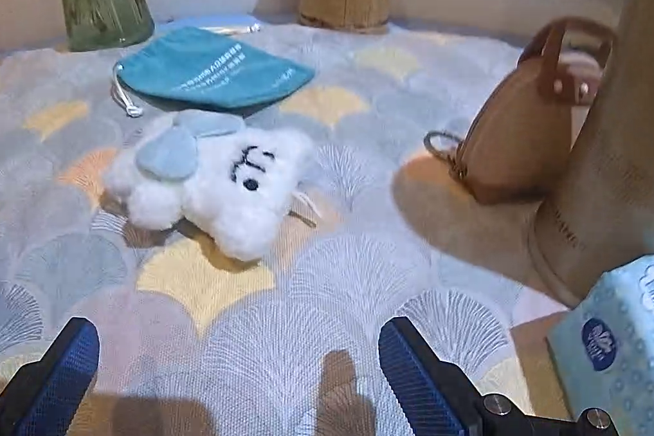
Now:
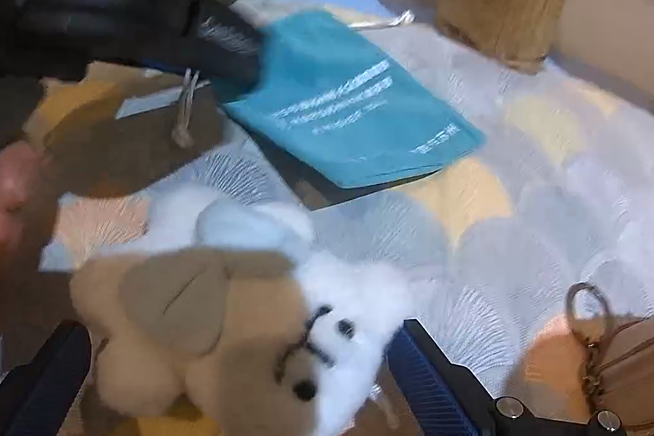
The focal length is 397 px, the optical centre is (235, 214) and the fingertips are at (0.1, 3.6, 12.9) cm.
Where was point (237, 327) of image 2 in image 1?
[206, 158]
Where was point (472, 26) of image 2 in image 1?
[324, 13]
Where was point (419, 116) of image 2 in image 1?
[266, 69]
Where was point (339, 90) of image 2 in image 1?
[212, 68]
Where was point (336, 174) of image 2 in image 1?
[226, 105]
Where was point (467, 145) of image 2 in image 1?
[303, 77]
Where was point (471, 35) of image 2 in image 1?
[325, 19]
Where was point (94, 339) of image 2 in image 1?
[122, 198]
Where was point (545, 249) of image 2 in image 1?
[400, 121]
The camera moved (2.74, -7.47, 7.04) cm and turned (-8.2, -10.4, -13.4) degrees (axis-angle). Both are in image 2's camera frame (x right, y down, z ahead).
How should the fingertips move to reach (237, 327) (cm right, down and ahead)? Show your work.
In image 1: (206, 158)
Lens distortion: small
With the camera's turn undone = (206, 158) rotated by (8.2, 10.4, 13.4) degrees = (299, 101)
Disparity in y = 101 - 327 = -226 px
Pixels from centre = 101 - 214 = -113 px
Depth = (focal length * move down - pixels from centre * move ahead) / disparity = (397 * (-7.47) - (-113) * 7.04) / (-226) = (-2965.59 - (-795.52)) / (-226) = -2170.07 / (-226) = 9.6 cm
Right of the camera = (x - centre x) * depth / focal length = (237 - 235) * 9.6 / 397 = 0.0 cm
Down from the camera = (y - centre y) * depth / focal length = (327 - 214) * 9.6 / 397 = 2.7 cm
From the fingertips = (right, down, depth) - fingertips = (0.0, 2.7, 9.6) - (0.1, 3.6, 12.9) = (-0.1, -0.9, -3.3) cm
Would closing now pinch that exact spot? maybe
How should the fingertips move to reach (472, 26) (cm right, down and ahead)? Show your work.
In image 1: (324, 13)
Lens distortion: too large to triangulate
Depth: about 20.7 cm
Right of the camera: about 15.7 cm
Down from the camera: about -12.5 cm
From the fingertips = (right, down, depth) - fingertips = (15.7, -12.5, 20.7) - (0.1, 3.6, 12.9) = (15.6, -16.1, 7.8) cm
Would closing now pinch that exact spot? no
